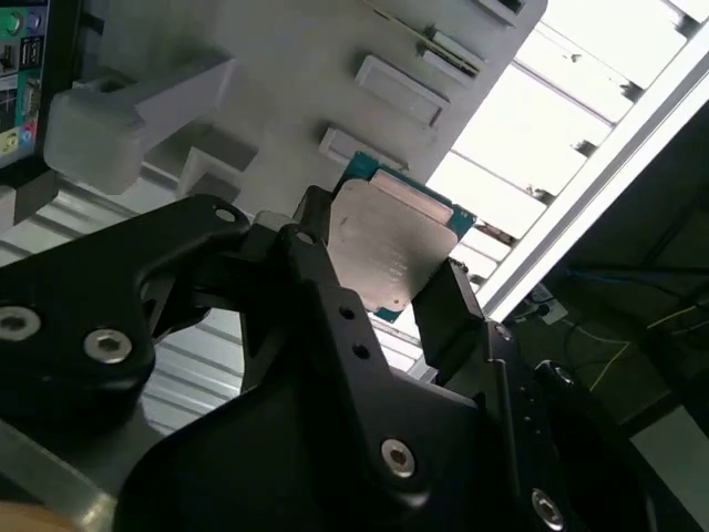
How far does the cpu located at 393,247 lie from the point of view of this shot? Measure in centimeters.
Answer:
Estimated at 14.9 centimeters.
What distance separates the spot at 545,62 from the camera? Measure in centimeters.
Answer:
I'd say 26.0 centimeters.
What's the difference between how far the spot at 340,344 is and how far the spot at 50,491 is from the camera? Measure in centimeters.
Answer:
The spot at 340,344 is farther by 2.6 centimeters.
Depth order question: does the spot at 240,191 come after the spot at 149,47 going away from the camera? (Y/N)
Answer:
Y
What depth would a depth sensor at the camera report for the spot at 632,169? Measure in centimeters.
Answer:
Approximately 28.8 centimeters.
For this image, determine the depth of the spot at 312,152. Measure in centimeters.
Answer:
It's roughly 29.0 centimeters from the lens.
